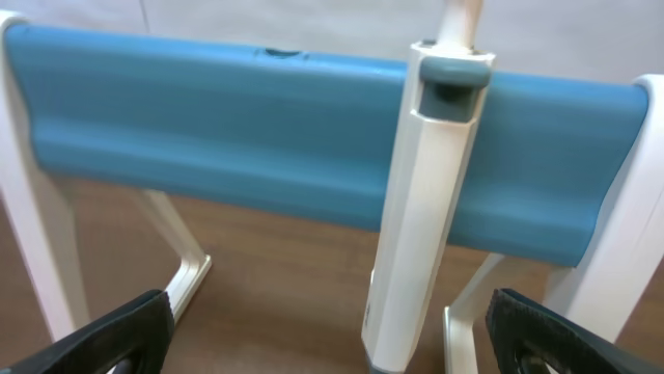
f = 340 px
The straight-line distance between the gripper tips and the pipette at (425, 197) is 4.6 centimetres.
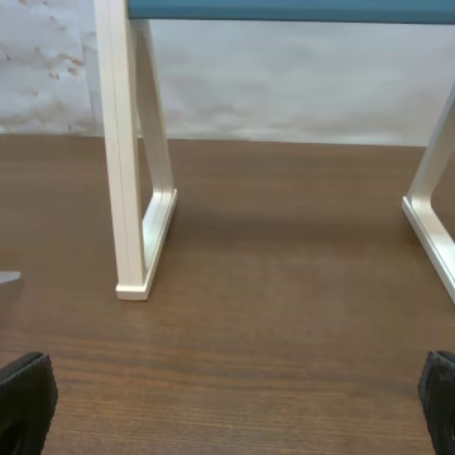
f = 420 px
The straight-line distance between the gripper tips and the stand at (125, 190) is 23.8 centimetres.
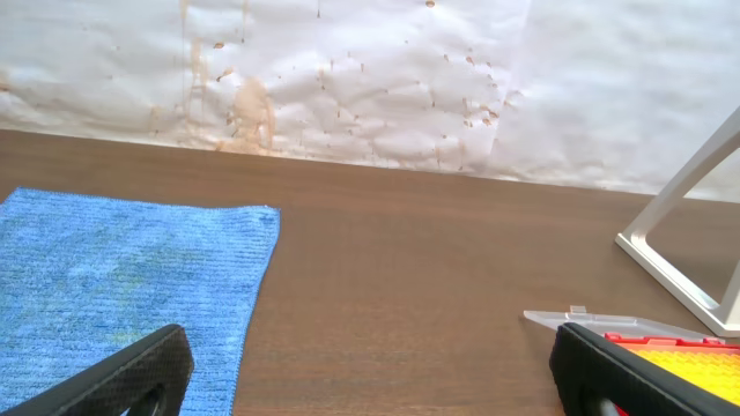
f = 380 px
The straight-line distance between the gripper tips and the cloth at (116, 288) is 30.8 centimetres.
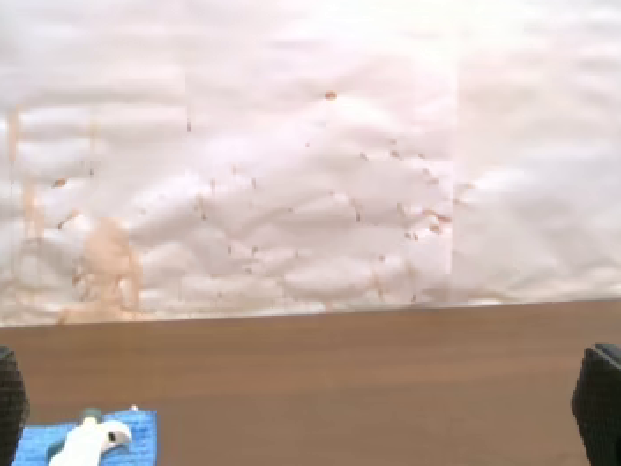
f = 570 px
The straight-line distance between the gripper tips and the blue cloth at (131, 442) is 39.6 centimetres.
